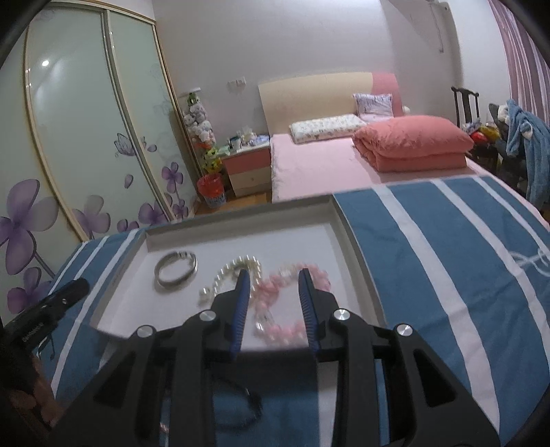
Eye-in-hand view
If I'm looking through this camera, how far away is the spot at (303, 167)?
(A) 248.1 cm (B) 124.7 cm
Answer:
B
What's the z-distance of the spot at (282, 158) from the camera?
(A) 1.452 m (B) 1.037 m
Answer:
A
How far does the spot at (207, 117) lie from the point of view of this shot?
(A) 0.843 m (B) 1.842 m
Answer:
B
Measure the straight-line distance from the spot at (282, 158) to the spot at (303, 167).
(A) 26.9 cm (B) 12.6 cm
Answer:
A
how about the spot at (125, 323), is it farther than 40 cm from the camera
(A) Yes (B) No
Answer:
B
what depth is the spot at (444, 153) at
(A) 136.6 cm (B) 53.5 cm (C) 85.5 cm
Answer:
C
